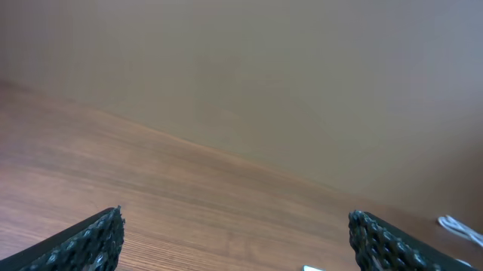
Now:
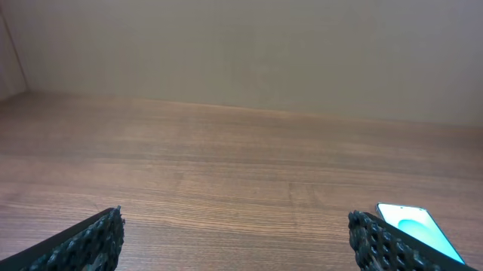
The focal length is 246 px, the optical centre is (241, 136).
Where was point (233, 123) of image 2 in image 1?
[188, 159]
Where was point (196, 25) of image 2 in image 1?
[177, 60]
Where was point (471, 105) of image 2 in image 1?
[390, 187]
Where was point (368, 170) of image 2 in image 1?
[301, 231]
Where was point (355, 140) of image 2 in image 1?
[295, 199]
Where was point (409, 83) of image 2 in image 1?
[347, 158]
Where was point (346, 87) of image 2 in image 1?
[296, 149]
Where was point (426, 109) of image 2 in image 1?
[357, 183]
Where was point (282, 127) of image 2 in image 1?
[233, 173]
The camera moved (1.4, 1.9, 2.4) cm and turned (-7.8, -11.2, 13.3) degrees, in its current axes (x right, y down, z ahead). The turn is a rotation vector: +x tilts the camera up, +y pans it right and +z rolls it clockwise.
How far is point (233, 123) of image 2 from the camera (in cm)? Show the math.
Match in image 1: (188, 159)
Lens distortion: small
With the camera's turn undone = (188, 159) rotated by (7.8, 11.2, -13.3) degrees = (239, 131)
Parallax in y = 131 - 123 = 8 px, too small to triangulate
Depth by eye: about 55.5 cm
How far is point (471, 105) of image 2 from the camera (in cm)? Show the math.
Match in image 1: (390, 187)
Lens distortion: small
With the camera's turn undone = (390, 187) rotated by (7.8, 11.2, -13.3) degrees = (469, 112)
Parallax in y = 112 - 105 = 7 px, too small to triangulate
Depth by eye: about 61.8 cm
